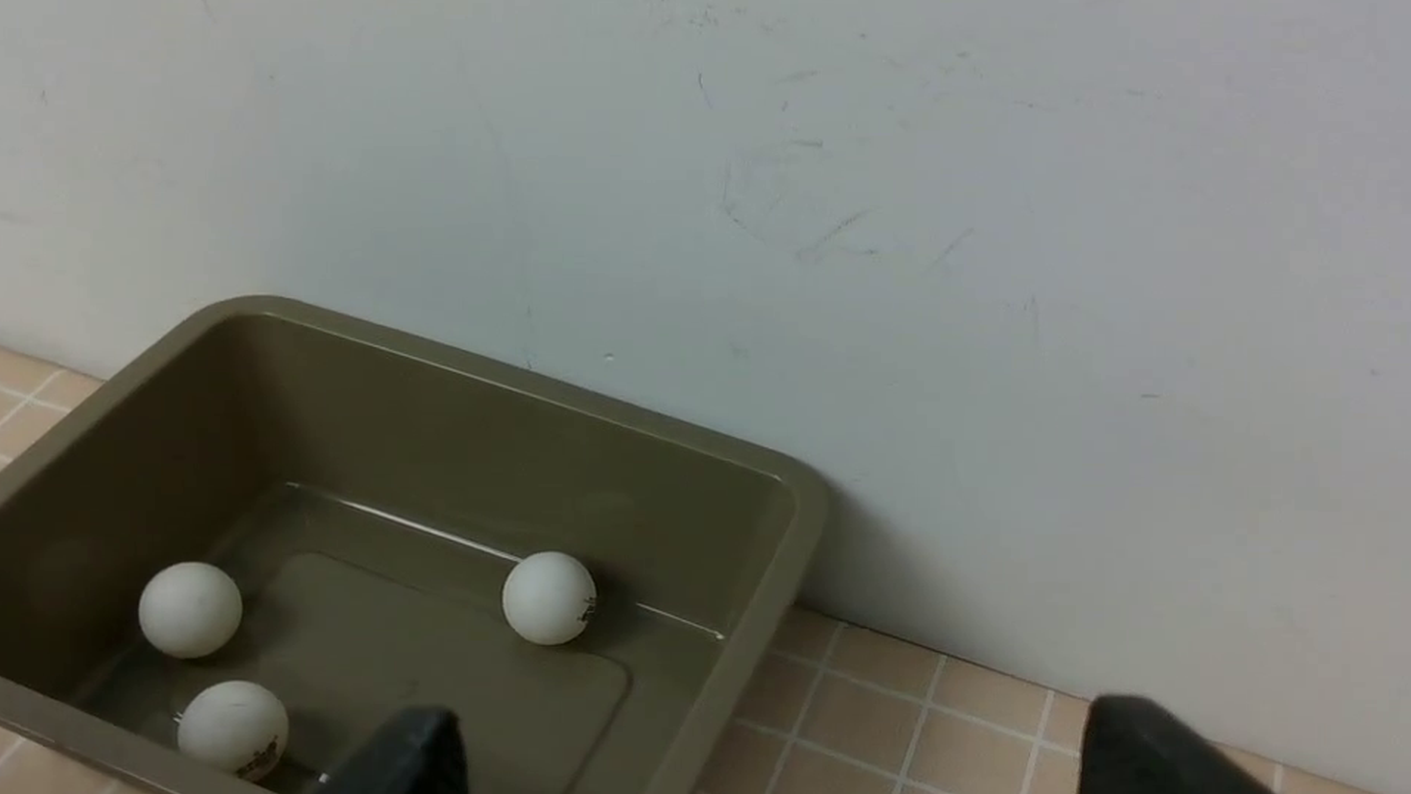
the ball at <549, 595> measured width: 4.0 cm
